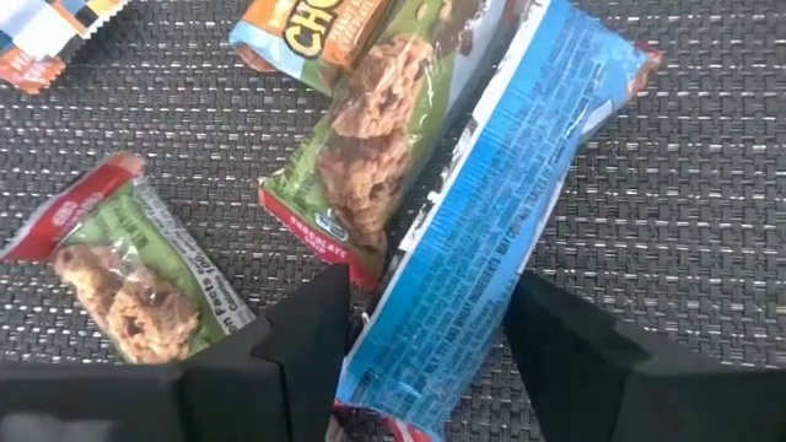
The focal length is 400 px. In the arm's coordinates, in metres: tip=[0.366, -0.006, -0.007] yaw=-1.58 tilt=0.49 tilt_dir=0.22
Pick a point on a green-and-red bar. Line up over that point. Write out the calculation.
Green-and-red bar: at (367, 184)
Going straight down, the gripper lands at: (430, 287)
Gap right in the picture ≈ -0.013 m
Gap up in the picture ≈ 0.024 m
Picture right, in the arm's axes = (cos(yaw), sin(yaw)) = (cos(-1.58), sin(-1.58)) = (-0.009, -1.000)
Picture up, in the arm's axes = (-sin(yaw), cos(yaw)) = (1.000, -0.009)
Move = gap right × picture right + gap up × picture up = -0.013 × (-0.009, -1.000) + 0.024 × (1.000, -0.009) = (0.024, 0.013) m
Target = tip + move = (0.366, -0.006) + (0.024, 0.013) = (0.390, 0.007) m
Length of the move = √(0.024² + 0.013²) = 0.027 m
Lined up before the move (within 0.02 m)? 0.027 ≥ 0.02, so no
